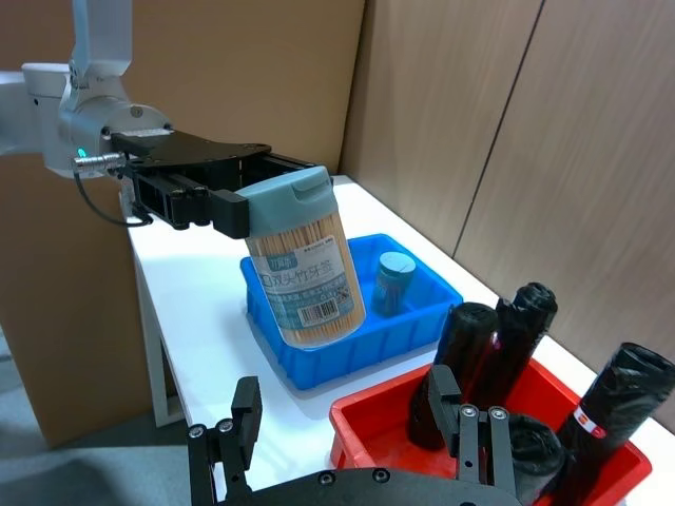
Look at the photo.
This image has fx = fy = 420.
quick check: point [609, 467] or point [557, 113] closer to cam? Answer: Point [609, 467]
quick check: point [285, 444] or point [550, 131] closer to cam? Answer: Point [285, 444]
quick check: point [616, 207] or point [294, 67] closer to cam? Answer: Point [616, 207]
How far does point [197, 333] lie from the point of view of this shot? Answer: 0.50 m
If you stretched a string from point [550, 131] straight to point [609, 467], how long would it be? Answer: 0.41 m
